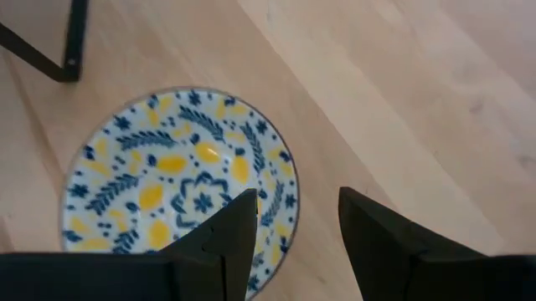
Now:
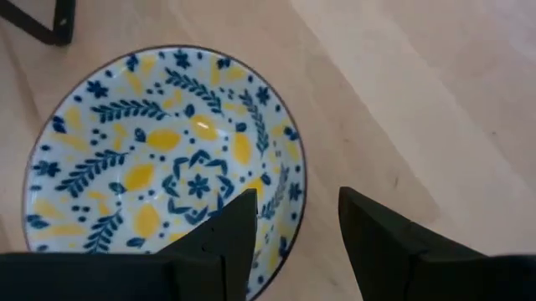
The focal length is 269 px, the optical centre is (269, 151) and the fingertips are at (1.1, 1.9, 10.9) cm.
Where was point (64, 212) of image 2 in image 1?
[92, 228]
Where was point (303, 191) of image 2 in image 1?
[297, 200]
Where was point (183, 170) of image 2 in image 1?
[189, 190]
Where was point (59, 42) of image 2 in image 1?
[69, 79]
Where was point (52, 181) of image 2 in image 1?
[82, 201]
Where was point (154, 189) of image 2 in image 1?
[164, 207]
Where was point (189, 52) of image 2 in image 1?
[201, 93]
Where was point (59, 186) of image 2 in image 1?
[87, 205]
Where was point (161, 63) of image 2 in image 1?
[176, 101]
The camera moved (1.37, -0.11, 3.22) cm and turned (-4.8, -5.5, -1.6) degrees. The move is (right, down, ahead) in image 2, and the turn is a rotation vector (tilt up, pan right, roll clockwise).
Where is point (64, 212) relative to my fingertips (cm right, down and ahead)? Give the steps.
Match in image 1: (92, 228)
Lens distortion: small
With the camera's turn undone = (92, 228) rotated by (4.8, 5.5, 1.6) degrees = (128, 196)
Shift in x = 128 - 64 = 64 px
Pixels from centre = 128 - 269 = -141 px
Depth = (focal length · move right - pixels from centre · move ahead) / shift = (269 · 1.37 - (-141) · 3.22) / 64 = (368.53 - (-454.02)) / 64 = 822.55 / 64 = 12.9 cm
Right of the camera ≈ -10.0 cm
Down from the camera ≈ 3.0 cm
From the fingertips = (right, down, depth) - fingertips = (-10.0, 3.0, 12.9) - (1.1, 1.9, 10.9) = (-11.1, 1.1, 2.0) cm
If I closed now, would that point be between the fingertips? no
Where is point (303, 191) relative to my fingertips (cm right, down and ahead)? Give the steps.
Match in image 1: (297, 200)
Lens distortion: small
With the camera's turn undone = (297, 200) rotated by (4.8, 5.5, 1.6) degrees = (322, 179)
Shift in x = 322 - 303 = 19 px
Pixels from centre = 322 - 269 = 53 px
Depth = (focal length · move right - pixels from centre · move ahead) / shift = (269 · 1.37 - 53 · 3.22) / 19 = (368.53 - 170.66) / 19 = 197.87 / 19 = 10.4 cm
Right of the camera = (x - centre x) · depth / focal length = (303 - 269) · 10.4 / 269 = 1.3 cm
Down from the camera = (y - centre y) · depth / focal length = (191 - 151) · 10.4 / 269 = 1.5 cm
From the fingertips = (right, down, depth) - fingertips = (1.3, 1.5, 10.4) - (1.1, 1.9, 10.9) = (0.2, -0.4, -0.5) cm
If I closed now, would that point be between the fingertips? yes
